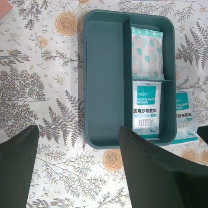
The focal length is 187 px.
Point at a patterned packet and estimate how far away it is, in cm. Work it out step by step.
Position in the image: (146, 52)
Opposite edges: (147, 28), (148, 79)
Span in the image = sqrt((148 - 147)**2 + (79 - 28)**2) = 51 px
Real span ~ 8.9 cm
Distance = focal length * real span / span in the image = 187 * 8.9 / 51 = 32.6 cm
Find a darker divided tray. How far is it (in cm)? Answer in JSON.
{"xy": [107, 83], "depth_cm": 31.5}
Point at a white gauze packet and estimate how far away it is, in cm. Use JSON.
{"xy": [145, 110], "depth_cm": 31.6}
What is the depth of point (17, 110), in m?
0.287
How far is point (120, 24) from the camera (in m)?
0.322
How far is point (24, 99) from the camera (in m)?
0.289
